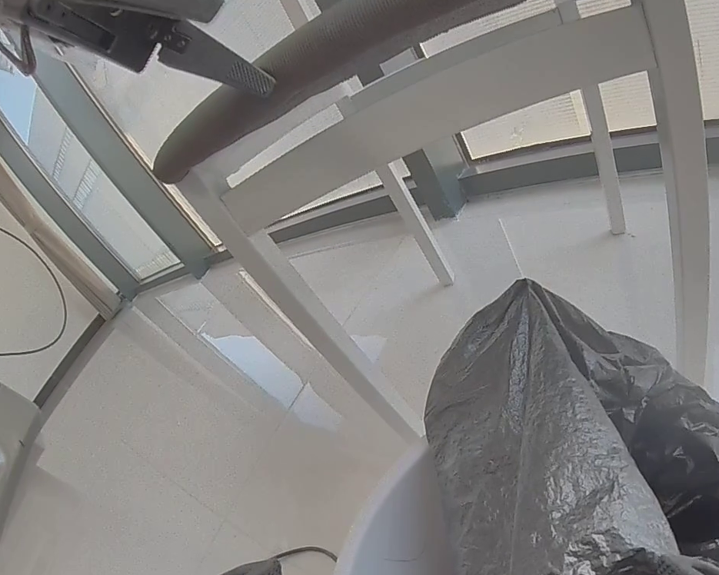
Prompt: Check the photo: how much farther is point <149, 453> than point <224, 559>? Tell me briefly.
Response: The difference in camera distance, point <149, 453> minus point <224, 559>, is 430 millimetres.

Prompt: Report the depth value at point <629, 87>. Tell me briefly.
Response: The range from the camera to point <629, 87> is 675 millimetres.

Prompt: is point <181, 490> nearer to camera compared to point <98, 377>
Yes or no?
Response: yes

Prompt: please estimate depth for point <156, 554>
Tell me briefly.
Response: Point <156, 554> appears at a camera distance of 669 millimetres.

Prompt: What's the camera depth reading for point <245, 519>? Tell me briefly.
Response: Point <245, 519> lies at roughly 596 millimetres from the camera.

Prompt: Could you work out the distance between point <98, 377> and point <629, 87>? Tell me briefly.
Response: A string stretched from point <98, 377> to point <629, 87> would measure 2466 millimetres.

